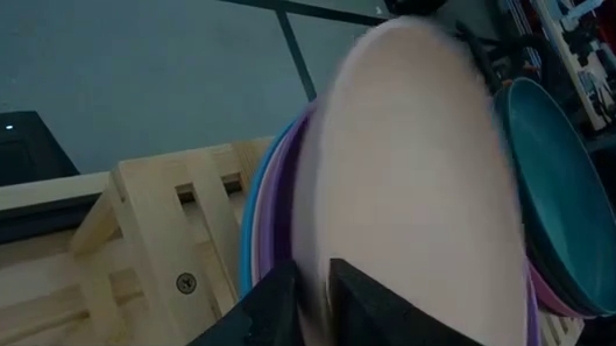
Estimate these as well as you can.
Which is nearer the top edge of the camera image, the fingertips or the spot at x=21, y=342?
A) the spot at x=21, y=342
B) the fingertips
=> B) the fingertips
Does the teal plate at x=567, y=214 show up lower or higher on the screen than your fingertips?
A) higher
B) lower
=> A) higher
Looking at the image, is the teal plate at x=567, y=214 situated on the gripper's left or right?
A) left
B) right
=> B) right
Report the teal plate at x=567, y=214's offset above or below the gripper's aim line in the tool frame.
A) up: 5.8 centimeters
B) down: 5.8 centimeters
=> B) down: 5.8 centimeters
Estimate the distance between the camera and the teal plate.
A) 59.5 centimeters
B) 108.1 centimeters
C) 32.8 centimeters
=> C) 32.8 centimeters
